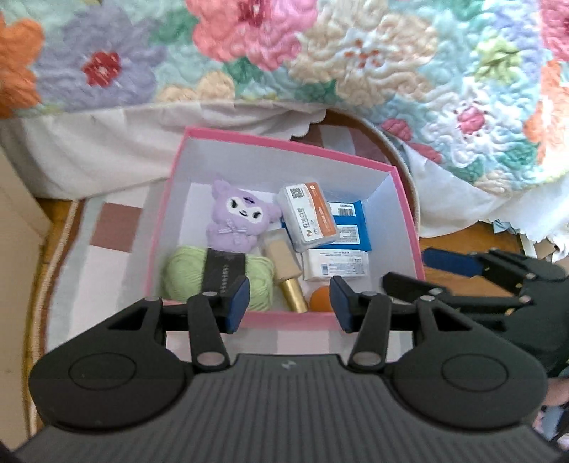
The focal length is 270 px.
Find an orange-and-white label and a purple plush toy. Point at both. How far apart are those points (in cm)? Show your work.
Orange-and-white label: pixel (317, 224), depth: about 34.1 cm
Purple plush toy: pixel (240, 216), depth: about 32.8 cm
Difference across the image: about 9.7 cm
Depth difference = 34.1 - 32.8 = 1.3 cm
Straight-line distance = sqrt(difference across the image^2 + depth difference^2) = sqrt(9.7^2 + 1.3^2) = 9.8 cm
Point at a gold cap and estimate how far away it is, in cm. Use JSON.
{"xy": [291, 290], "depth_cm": 31.8}
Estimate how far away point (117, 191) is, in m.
0.332
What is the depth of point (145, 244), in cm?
31.1
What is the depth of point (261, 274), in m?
0.277
